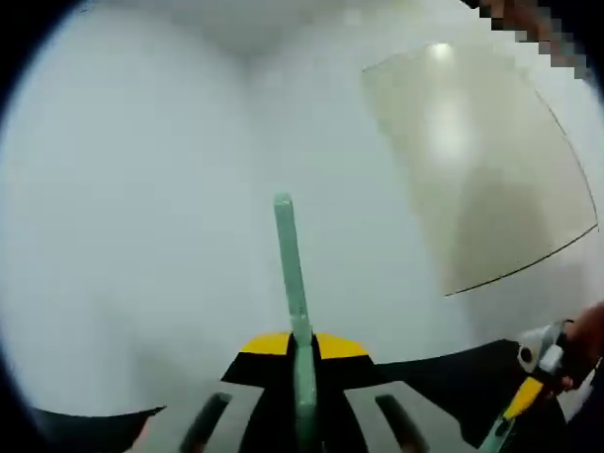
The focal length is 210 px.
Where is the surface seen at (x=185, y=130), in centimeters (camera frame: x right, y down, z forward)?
(-42.3, -35.6, 61.6)

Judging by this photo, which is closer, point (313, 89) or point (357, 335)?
point (357, 335)

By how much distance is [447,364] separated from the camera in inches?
12.09

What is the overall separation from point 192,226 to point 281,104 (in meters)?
0.647

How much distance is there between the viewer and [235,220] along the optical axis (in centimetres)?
70.7

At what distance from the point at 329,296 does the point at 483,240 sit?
448mm

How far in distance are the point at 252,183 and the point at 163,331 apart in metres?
0.641

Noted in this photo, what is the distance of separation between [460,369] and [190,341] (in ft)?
2.136

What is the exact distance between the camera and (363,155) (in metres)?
0.566

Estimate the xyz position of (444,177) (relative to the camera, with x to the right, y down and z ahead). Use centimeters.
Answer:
(35.4, -12.7, 42.4)

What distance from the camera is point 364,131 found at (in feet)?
1.870

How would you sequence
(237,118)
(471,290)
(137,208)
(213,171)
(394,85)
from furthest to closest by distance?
(237,118) → (213,171) → (394,85) → (137,208) → (471,290)

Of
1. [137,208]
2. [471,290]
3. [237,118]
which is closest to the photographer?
[471,290]

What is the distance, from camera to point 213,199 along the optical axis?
65.2 centimetres

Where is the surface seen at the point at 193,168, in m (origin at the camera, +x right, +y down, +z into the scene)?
(-0.362, -0.197, 0.613)

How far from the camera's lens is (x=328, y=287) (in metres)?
0.582

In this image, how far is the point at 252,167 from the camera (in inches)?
34.01

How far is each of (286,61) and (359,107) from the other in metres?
0.639

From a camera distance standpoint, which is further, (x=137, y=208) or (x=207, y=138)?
(x=207, y=138)

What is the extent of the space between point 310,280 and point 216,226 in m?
0.342

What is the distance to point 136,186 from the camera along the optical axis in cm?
43.5

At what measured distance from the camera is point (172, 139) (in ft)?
1.850

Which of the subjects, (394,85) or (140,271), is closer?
(140,271)
